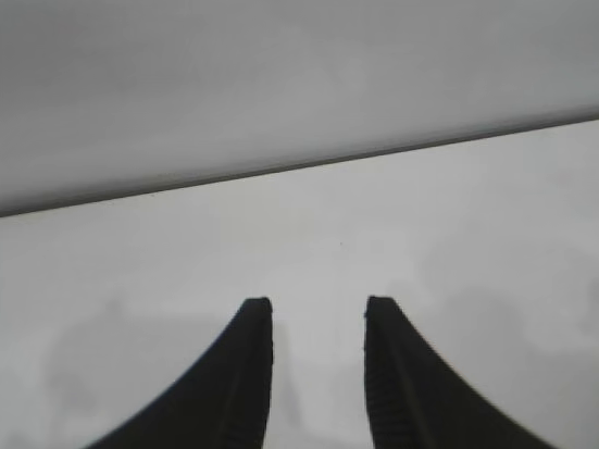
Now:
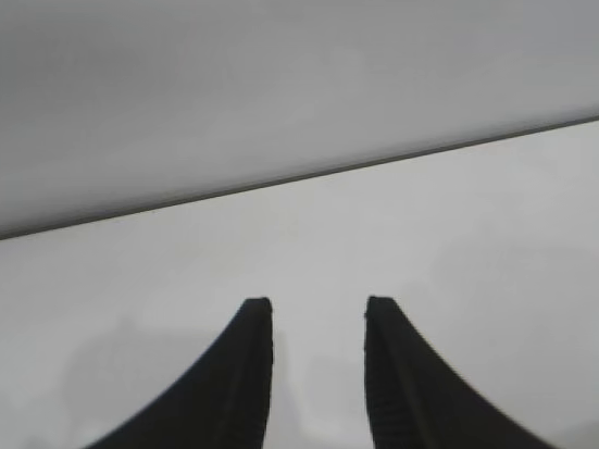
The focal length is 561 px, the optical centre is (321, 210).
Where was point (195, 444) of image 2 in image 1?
on the gripper
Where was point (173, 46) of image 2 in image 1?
[173, 18]
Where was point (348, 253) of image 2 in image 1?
[349, 244]
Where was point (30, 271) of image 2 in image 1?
[17, 255]
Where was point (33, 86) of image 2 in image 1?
[22, 57]
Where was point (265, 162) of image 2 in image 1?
[265, 147]
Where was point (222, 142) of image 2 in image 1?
[221, 125]
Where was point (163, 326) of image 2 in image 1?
[156, 316]
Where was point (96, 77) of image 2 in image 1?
[89, 50]
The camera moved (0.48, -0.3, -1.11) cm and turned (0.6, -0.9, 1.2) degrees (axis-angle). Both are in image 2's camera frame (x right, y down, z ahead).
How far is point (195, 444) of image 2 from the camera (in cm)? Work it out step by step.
In image 1: it moves with the camera, so can't triangulate
Estimated depth ≈ 6.9 cm
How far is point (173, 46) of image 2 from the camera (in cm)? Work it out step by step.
In image 1: (173, 18)
Lens distortion: small
With the camera's turn undone = (173, 18) rotated by (-0.6, 0.9, -1.2) degrees = (179, 28)
Disparity in y = 28 - 46 = -18 px
Pixels from centre = 28 - 210 = -182 px
Depth = (focal length * move down - pixels from centre * move ahead) / disparity = (561 * (-0.3) - (-182) * (-1.11)) / (-18) = (-168.3 - 202.02) / (-18) = -370.32 / (-18) = 20.6 cm
